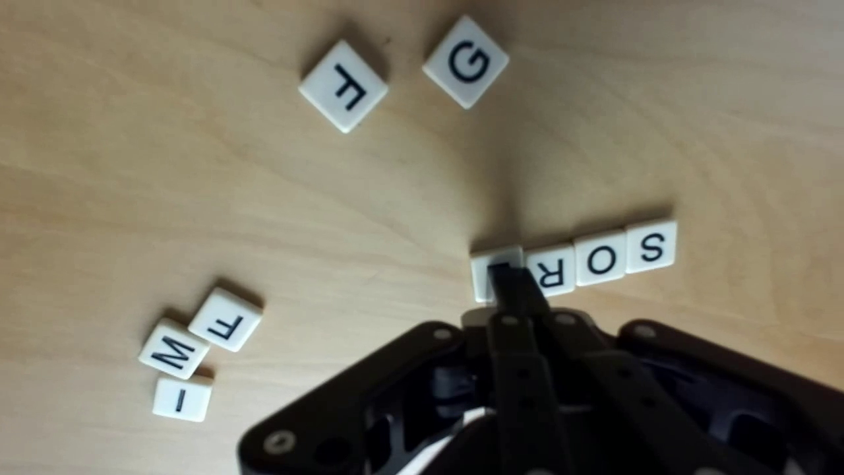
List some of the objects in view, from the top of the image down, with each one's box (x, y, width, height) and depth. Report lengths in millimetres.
1. white letter tile: [423, 16, 86, 93]; 138 mm
2. white letter tile: [299, 41, 89, 92]; 136 mm
3. white letter tile: [626, 220, 51, 53]; 171 mm
4. white letter tile: [574, 230, 53, 56]; 171 mm
5. white letter tile: [525, 243, 51, 54]; 172 mm
6. white letter tile: [188, 288, 74, 64]; 166 mm
7. white letter tile: [138, 319, 72, 60]; 168 mm
8. white letter tile: [152, 375, 61, 47]; 179 mm

